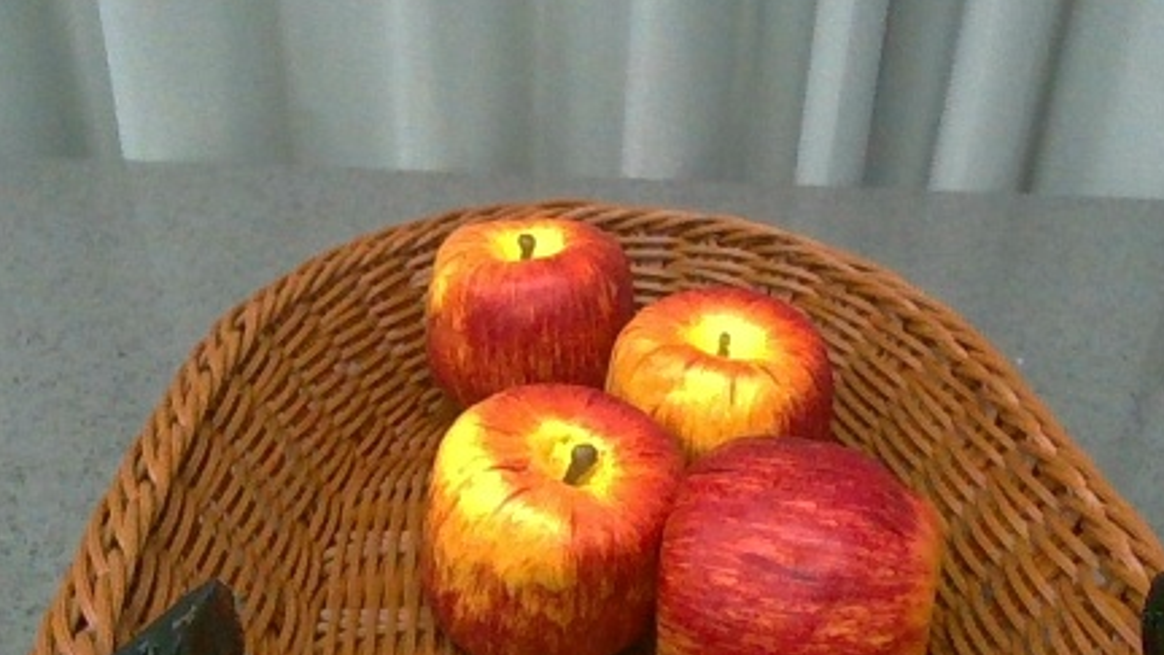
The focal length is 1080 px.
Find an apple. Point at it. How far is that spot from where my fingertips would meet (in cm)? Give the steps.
Where the fingertips would meet: pixel (685, 561), depth ≈ 10.2 cm
Apple: pixel (801, 559), depth ≈ 22.6 cm
Forward = object depth − fingertip depth = 22.6 − 10.2 = 12.4 cm
Right of the fingertips ≈ 3.7 cm
Down from the fingertips ≈ 2.2 cm
Distance = √(forward² + right² + down²) = √(12.4² + 3.7² + 2.2²) = 13.1 cm
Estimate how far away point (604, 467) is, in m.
0.264
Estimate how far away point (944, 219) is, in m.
0.599
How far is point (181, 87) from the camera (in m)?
0.621
